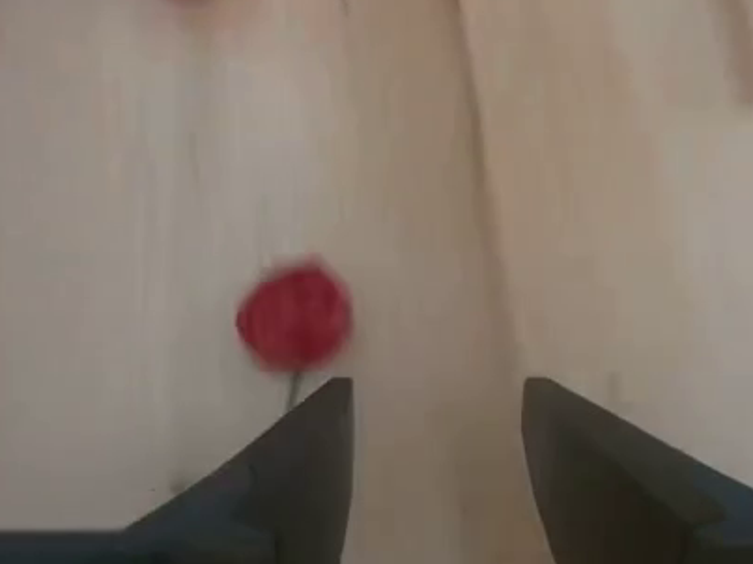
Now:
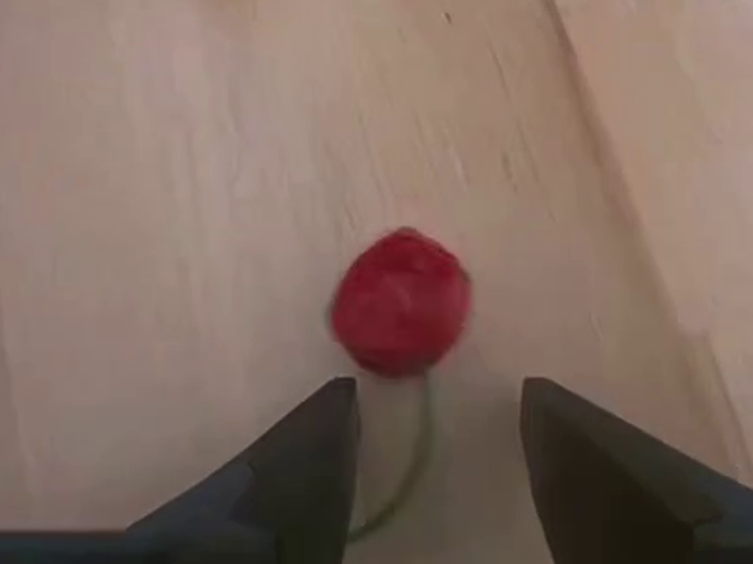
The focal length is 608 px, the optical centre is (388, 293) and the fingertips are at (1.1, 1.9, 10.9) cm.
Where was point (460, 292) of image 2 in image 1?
[343, 312]
